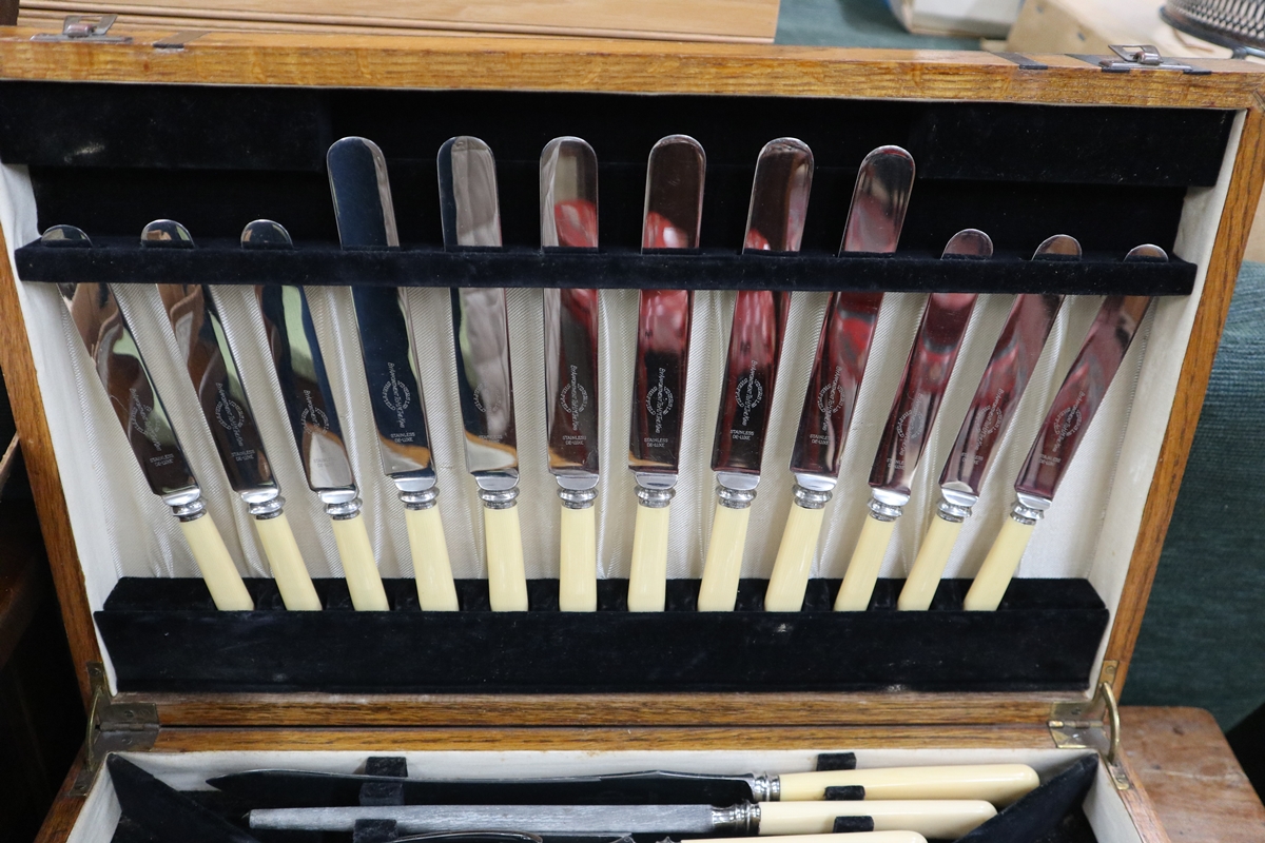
- The carving knife located at (643,789) from the black velvet divider located at (592,268), distance?
- approximately 22.3 cm
- How far is the black velvet divider located at (592,268) from me, looking through this camera?
- approximately 44.7 cm
- Which has the larger depth value, the surface at (173,66) or the surface at (568,672)?
- the surface at (568,672)
- How far into the scene is the stainless steel blade located at (384,320), counting from the camera?
- approximately 46.4 cm
- From where this photo was taken, how far away is the carving knife located at (643,789)?
- approximately 52.9 cm
